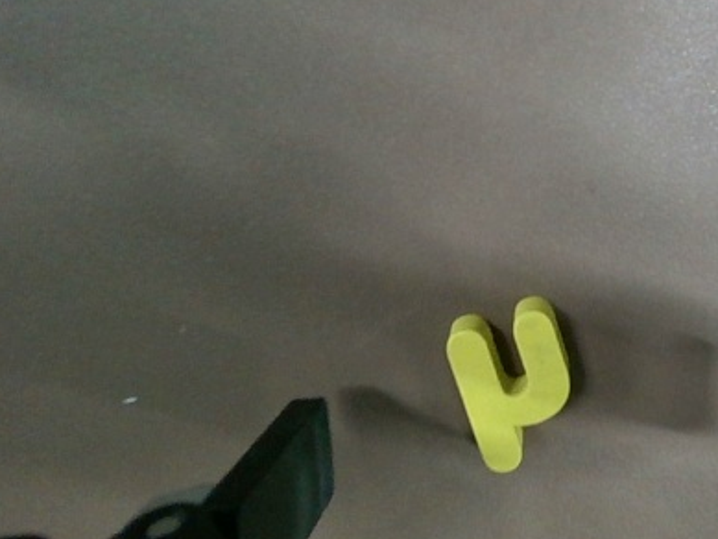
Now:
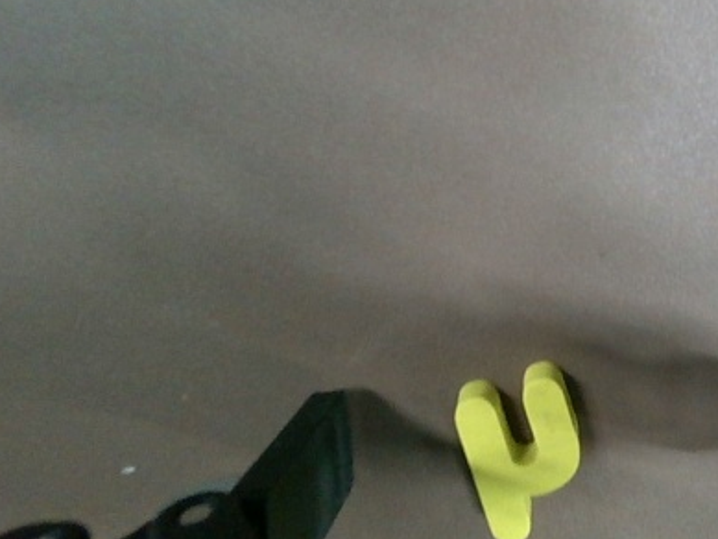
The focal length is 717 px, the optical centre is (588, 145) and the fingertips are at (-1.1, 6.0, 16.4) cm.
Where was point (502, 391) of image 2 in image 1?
[494, 325]
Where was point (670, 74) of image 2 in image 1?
[660, 9]
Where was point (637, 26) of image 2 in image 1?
out of view
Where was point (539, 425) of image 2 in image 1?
[530, 358]
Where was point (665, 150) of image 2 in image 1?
[654, 86]
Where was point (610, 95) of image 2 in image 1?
[599, 31]
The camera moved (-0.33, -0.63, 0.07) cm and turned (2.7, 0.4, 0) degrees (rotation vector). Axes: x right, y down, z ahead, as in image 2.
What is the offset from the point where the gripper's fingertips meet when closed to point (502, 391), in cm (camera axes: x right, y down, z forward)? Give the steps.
Match in image 1: (494, 325)
Lens distortion: small
Corrected for the turn = (494, 325) rotated by (-2.7, -0.4, 0) degrees = (488, 362)
Disparity in y = 362 - 391 = -29 px
Pixels from centre = 362 - 145 = 217 px
Depth = (focal length · move down - pixels from centre · move ahead) / disparity = (717 · (-0.63) - 217 · 0.07) / (-29) = (-451.71 - 15.19) / (-29) = -466.9 / (-29) = 16.1 cm
Right of the camera = (x - centre x) · depth / focal length = (502 - 588) · 16.1 / 717 = -1.9 cm
Down from the camera = (y - centre y) · depth / focal length = (391 - 145) · 16.1 / 717 = 5.5 cm
Offset = (right, down, depth) - fingertips = (-1.9, 5.5, 16.1) - (-1.1, 6.0, 16.4) = (-0.8, -0.5, -0.3) cm
If I closed now, would that point be between the fingertips? yes
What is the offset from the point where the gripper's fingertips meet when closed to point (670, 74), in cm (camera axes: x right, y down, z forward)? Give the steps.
Match in image 1: (660, 9)
Lens distortion: small
Corrected for the turn = (660, 9) rotated by (-2.7, -0.4, 0) degrees = (654, 44)
Disparity in y = 44 - 74 = -30 px
Pixels from centre = 44 - 145 = -101 px
Depth = (focal length · move down - pixels from centre · move ahead) / disparity = (717 · (-0.63) - (-101) · 0.07) / (-30) = (-451.71 - (-7.07)) / (-30) = -444.64 / (-30) = 14.8 cm
Right of the camera = (x - centre x) · depth / focal length = (670 - 588) · 14.8 / 717 = 1.7 cm
Down from the camera = (y - centre y) · depth / focal length = (74 - 145) · 14.8 / 717 = -1.5 cm
Offset = (right, down, depth) - fingertips = (1.7, -1.5, 14.8) - (-1.1, 6.0, 16.4) = (2.8, -7.5, -1.6) cm
If I closed now, would that point be between the fingertips? no
